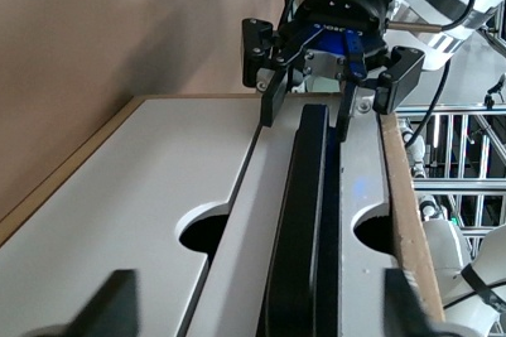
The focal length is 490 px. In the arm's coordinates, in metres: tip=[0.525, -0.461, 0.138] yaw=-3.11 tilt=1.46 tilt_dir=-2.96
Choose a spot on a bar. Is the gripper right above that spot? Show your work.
Bar: at (299, 271)
Going straight down, the gripper lands at: (260, 285)
Error right in the picture ≈ -0.006 m (as if seen from straight overhead; perspective puts the point's pixel right of the landing spot)
Error up in the picture ≈ 0.006 m
Picture right, in the arm's axes = (cos(yaw), sin(yaw)) = (cos(-3.11), sin(-3.11)) = (-1.000, -0.032)
Picture up, in the arm's axes = (-sin(yaw), cos(yaw)) = (0.032, -1.000)
Move = error right · picture right + error up · picture up = -0.006 · (-1.000, -0.032) + 0.006 · (0.032, -1.000) = (0.006, -0.006) m
Goal = tip + move = (0.525, -0.461) + (0.006, -0.006) = (0.531, -0.467) m
Length of the move = √(0.006² + (-0.006)²) = 0.008 m
Lined up (within 0.02 m)? 0.008 < 0.02, so yes
